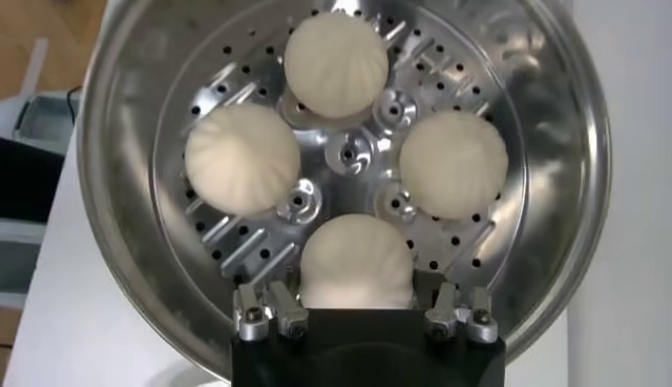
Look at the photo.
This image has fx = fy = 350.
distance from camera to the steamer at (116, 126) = 19.8 cm
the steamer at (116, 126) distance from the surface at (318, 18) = 14.6 cm
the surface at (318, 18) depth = 23.8 cm
